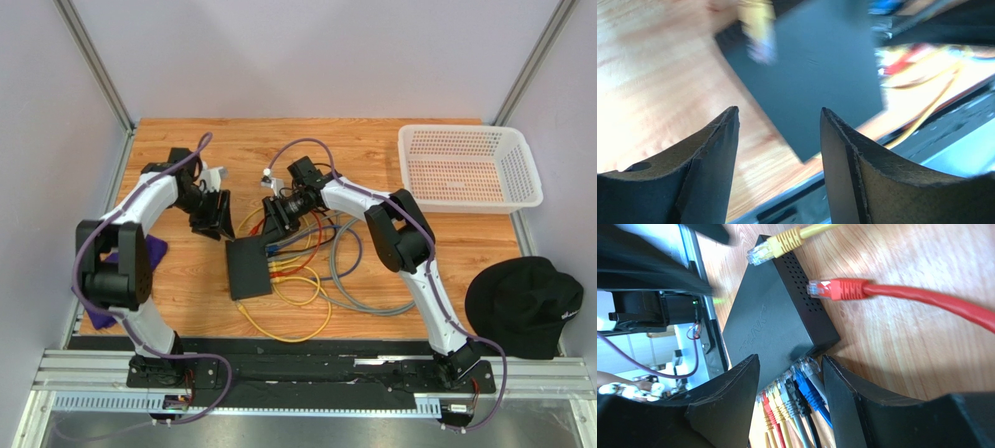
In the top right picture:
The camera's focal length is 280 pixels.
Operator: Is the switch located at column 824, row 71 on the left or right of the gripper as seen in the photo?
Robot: Right.
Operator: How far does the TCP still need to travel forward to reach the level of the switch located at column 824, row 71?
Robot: 2.3 inches.
